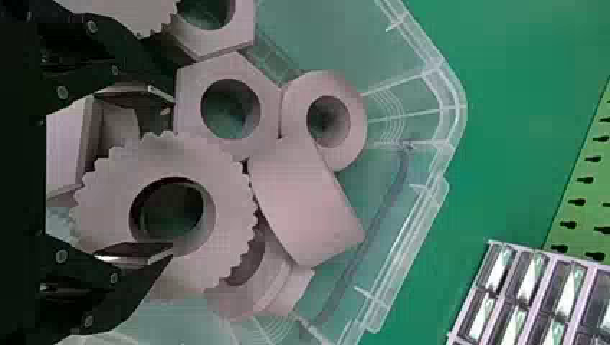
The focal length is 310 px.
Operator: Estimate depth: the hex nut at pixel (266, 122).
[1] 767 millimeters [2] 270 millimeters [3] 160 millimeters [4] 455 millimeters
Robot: [2] 270 millimeters
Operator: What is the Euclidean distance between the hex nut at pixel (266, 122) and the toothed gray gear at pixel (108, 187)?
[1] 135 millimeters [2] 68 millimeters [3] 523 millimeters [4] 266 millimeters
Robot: [1] 135 millimeters
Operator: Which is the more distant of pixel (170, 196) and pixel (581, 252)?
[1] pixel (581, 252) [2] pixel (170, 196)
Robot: [1] pixel (581, 252)
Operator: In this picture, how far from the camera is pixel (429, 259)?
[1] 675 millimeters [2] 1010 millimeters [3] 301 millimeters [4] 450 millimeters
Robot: [4] 450 millimeters
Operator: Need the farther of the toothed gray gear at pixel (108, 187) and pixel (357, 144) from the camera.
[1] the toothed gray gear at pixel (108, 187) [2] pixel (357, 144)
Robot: [2] pixel (357, 144)
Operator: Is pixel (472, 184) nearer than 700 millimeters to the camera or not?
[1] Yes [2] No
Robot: [1] Yes
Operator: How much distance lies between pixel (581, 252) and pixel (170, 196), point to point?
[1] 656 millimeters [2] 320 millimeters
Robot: [1] 656 millimeters
